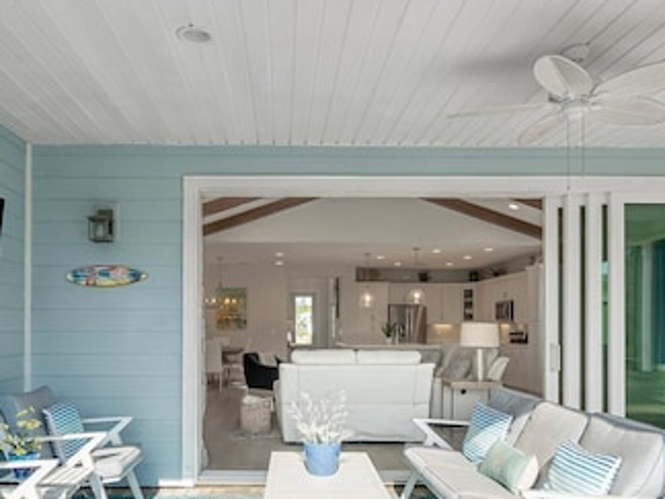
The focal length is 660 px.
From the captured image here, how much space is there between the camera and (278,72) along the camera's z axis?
383cm

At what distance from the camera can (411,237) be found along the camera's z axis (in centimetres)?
1042

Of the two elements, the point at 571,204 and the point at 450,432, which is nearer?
the point at 571,204

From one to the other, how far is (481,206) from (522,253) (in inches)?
114

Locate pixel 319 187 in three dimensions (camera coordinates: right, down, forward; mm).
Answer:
(-114, -471, 5281)

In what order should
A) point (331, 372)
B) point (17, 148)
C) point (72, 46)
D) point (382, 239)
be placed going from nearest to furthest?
point (72, 46)
point (17, 148)
point (331, 372)
point (382, 239)

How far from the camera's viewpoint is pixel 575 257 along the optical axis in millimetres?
5350

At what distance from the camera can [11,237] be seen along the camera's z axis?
15.4 feet

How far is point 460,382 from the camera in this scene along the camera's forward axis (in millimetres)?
7512

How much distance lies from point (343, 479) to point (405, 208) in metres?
7.28

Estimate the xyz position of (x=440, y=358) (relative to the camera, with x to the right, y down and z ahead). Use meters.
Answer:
(1.53, 1.58, 9.46)

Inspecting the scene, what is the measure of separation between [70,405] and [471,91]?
3483 millimetres

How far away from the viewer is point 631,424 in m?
3.12

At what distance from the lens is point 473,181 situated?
17.5ft

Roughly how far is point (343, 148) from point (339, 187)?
0.30m

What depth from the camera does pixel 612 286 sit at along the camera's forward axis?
5325 millimetres

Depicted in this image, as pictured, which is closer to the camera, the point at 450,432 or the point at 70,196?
the point at 70,196

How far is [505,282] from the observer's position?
13.3m

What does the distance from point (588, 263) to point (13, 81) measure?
4.28m

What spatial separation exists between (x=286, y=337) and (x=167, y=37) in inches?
463

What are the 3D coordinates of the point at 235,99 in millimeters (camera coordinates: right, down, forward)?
(-622, -931, 4244)

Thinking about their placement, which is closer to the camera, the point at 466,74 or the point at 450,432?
the point at 466,74

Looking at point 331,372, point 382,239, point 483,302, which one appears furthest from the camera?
point 483,302
